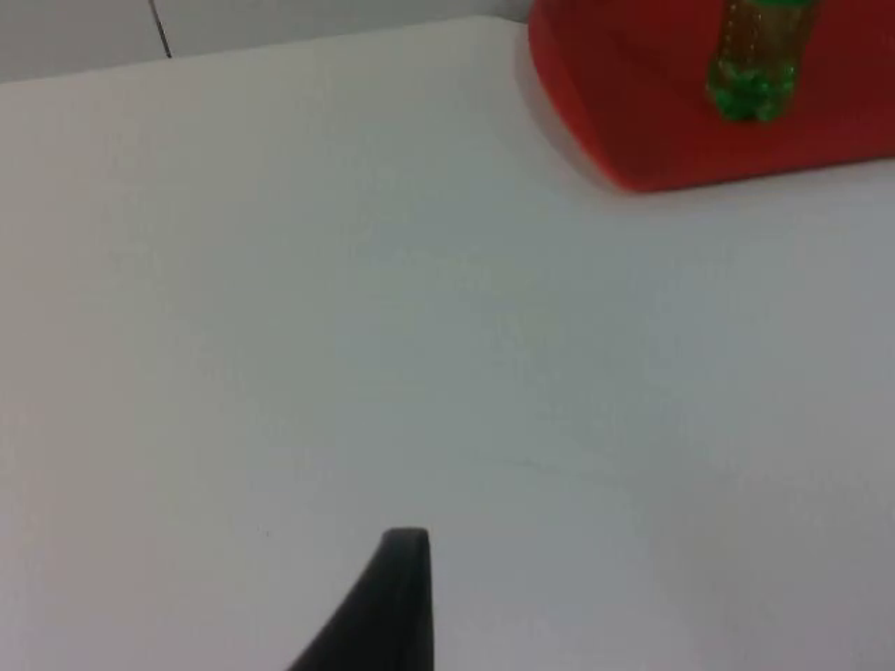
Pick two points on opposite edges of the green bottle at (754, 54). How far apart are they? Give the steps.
Real size ~ 5.7 cm
Endpoints: (720, 47), (799, 65)
Size in the image = sqrt((799 - 720)**2 + (65 - 47)**2) = 81 px
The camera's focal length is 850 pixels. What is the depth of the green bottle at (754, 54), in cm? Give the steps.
Distance from the camera = focal length * real size / size in the image = 850 * 5.7 / 81 = 59.8 cm
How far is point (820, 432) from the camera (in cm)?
47.4
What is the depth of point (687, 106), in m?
0.650
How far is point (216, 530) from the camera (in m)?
0.444
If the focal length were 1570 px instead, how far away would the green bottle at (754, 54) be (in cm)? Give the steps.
Distance from the camera = focal length * real size / size in the image = 1570 * 5.7 / 81 = 110.5 cm
